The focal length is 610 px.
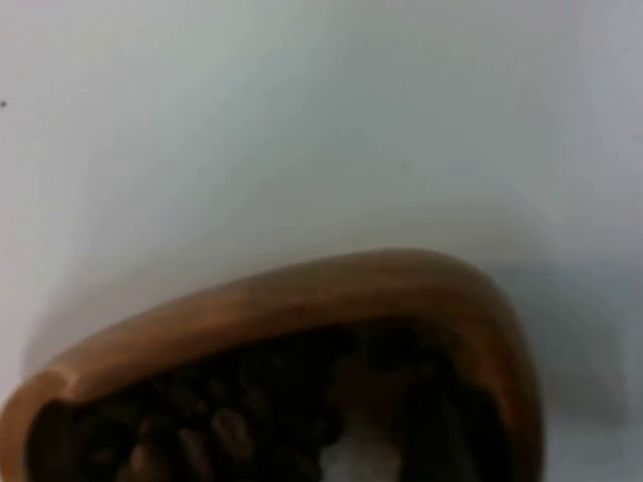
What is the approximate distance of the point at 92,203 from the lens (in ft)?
0.402

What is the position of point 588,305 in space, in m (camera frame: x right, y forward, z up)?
(0.056, 0.128, -0.010)

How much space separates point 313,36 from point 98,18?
0.041 meters

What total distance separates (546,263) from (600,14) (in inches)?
1.97

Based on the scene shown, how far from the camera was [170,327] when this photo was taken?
0.106m

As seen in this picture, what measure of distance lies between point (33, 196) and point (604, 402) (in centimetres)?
12.5

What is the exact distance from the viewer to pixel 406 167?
0.123m

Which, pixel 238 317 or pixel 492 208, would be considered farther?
pixel 492 208

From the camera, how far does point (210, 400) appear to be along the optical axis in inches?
4.10

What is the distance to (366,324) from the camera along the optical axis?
10.7cm

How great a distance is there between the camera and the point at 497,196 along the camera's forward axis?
12.5 centimetres

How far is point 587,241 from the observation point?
0.127 meters

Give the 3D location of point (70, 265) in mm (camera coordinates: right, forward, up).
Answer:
(-50, 124, -1)

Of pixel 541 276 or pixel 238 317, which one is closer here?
pixel 238 317

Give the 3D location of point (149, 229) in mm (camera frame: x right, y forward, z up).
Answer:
(-34, 124, 6)

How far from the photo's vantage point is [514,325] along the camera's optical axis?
0.127 m

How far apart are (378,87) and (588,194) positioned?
48mm

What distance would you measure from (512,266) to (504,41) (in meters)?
0.045

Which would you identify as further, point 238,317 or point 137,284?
point 137,284

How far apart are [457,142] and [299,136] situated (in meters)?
0.032

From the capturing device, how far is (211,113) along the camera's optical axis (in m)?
0.121
